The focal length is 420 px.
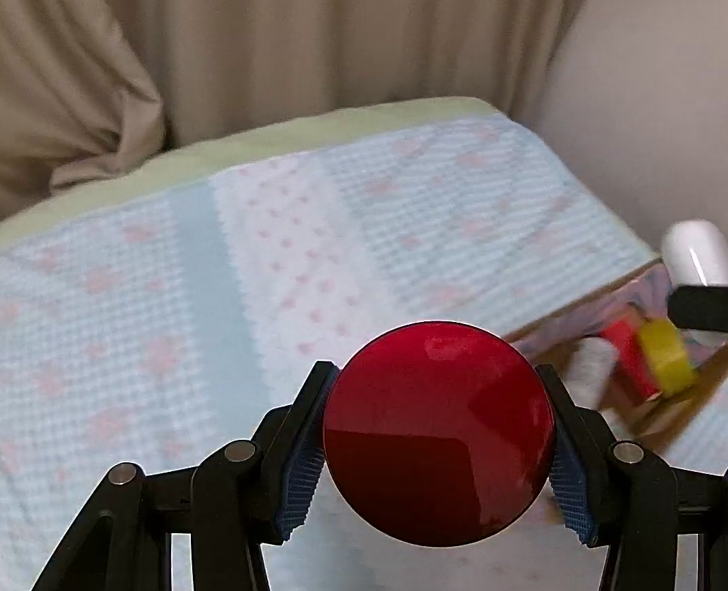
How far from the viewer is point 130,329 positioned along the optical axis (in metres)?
0.441

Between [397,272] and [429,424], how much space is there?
0.424 metres

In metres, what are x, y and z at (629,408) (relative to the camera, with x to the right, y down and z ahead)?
(0.292, 0.134, 0.394)

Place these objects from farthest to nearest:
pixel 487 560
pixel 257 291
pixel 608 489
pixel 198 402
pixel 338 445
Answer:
1. pixel 257 291
2. pixel 198 402
3. pixel 487 560
4. pixel 338 445
5. pixel 608 489

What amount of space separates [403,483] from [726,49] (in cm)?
79.4

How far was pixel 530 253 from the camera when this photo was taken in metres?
0.524

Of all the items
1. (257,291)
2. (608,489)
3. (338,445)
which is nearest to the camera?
(608,489)

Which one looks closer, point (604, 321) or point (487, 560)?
point (487, 560)

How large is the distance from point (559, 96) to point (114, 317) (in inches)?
37.52

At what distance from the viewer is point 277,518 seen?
6.7cm

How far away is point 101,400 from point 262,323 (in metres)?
0.211

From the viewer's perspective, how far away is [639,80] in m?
0.603

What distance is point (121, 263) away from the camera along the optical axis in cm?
49.2

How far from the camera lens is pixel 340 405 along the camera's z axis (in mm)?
90

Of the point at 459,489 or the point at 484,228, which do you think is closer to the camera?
the point at 459,489

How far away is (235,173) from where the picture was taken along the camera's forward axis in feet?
1.934

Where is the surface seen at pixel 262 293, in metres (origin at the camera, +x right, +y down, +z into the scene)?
(-0.118, -0.002, 0.479)

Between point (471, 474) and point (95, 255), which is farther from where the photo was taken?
point (95, 255)

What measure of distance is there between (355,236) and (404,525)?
1.539 feet

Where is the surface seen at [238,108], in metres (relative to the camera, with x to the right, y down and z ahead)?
(-0.248, -0.344, 0.719)

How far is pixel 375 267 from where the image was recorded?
50.5 centimetres

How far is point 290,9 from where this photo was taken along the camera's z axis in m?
0.593

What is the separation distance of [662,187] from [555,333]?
0.528m
